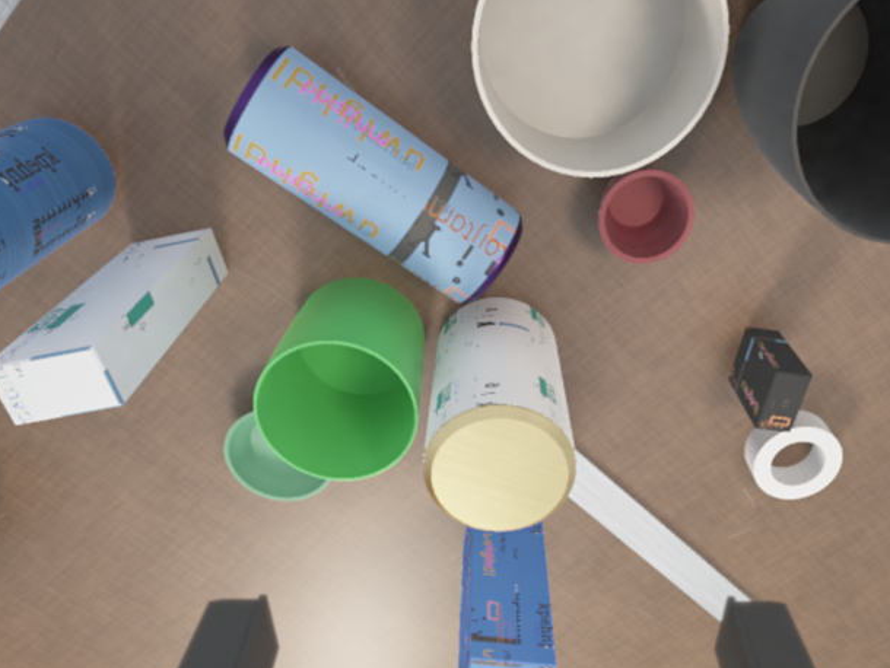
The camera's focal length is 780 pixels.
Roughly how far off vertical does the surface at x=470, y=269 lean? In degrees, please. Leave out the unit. 87
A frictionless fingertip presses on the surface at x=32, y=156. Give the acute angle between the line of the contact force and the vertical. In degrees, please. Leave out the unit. 90
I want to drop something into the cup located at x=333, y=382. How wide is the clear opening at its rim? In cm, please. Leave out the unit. 7.3
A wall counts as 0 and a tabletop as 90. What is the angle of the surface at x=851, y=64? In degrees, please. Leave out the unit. 90
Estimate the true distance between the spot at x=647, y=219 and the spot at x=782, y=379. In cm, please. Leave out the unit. 10.6
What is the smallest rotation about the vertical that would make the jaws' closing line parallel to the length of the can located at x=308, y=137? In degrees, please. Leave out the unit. 36
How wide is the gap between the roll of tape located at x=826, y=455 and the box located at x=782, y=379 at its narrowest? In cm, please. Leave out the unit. 2.4
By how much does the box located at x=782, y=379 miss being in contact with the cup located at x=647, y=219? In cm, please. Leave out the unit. 7.6
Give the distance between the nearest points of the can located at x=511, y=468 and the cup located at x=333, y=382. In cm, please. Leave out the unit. 0.5
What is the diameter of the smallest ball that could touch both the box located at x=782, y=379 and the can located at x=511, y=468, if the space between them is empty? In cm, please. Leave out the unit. 10.1
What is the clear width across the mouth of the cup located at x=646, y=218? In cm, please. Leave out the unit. 4.0
